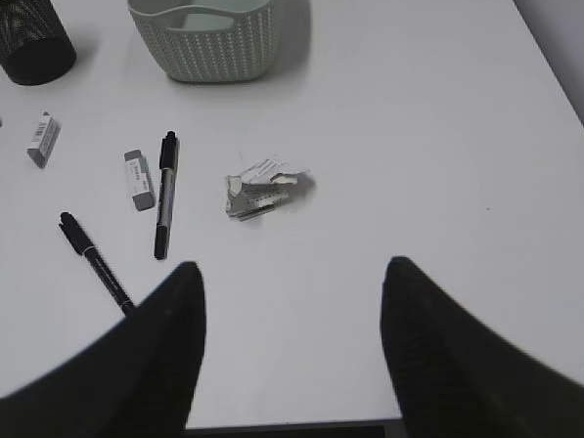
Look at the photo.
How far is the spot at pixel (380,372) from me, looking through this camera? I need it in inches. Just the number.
12.9
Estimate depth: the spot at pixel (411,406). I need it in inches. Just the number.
4.0
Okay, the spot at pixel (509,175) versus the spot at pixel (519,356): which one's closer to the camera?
spot at pixel (519,356)
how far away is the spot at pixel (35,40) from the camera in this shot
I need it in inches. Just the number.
19.7
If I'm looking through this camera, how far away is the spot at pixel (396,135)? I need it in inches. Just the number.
17.8
